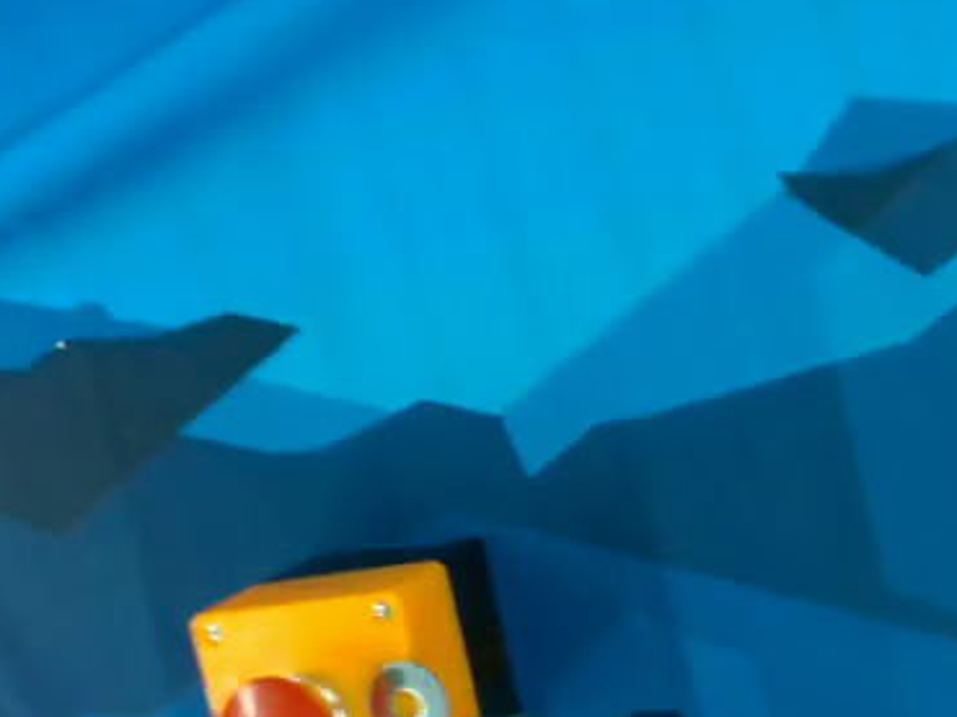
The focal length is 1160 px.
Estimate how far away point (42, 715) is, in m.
0.509
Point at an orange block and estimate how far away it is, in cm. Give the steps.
Location: (329, 653)
Edge pixels: (213, 712), (464, 648)
Apparent span = √((464 − 213)² + (712 − 648)²) = 259 px
Physical span ≈ 7.9 cm
Distance from the camera = focal length × physical span ÷ apparent span = 1160 × 7.9 ÷ 259 = 35.4 cm
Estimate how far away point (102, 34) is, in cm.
43.3
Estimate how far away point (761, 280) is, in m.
0.363
